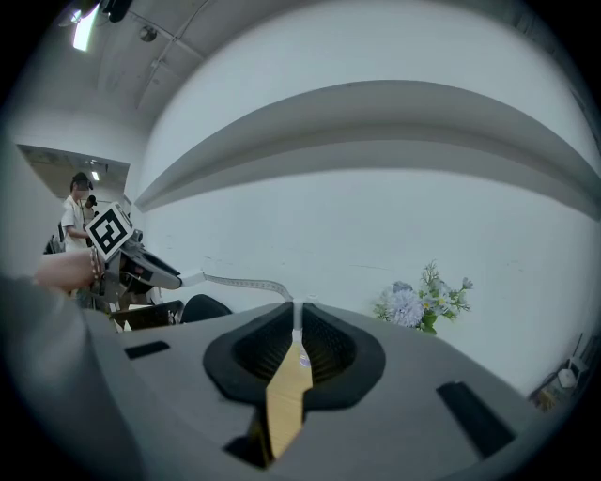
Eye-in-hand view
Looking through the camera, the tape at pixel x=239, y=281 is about 55.8 cm away.
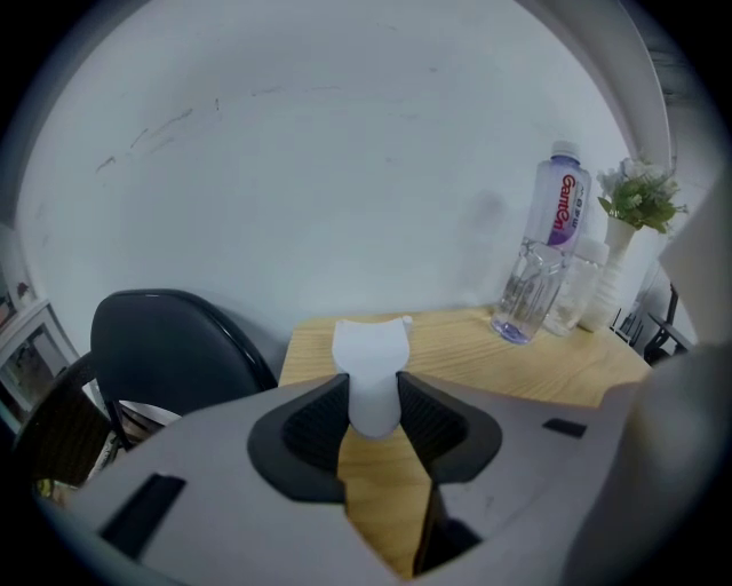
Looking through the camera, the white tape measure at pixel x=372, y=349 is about 11.2 cm away.
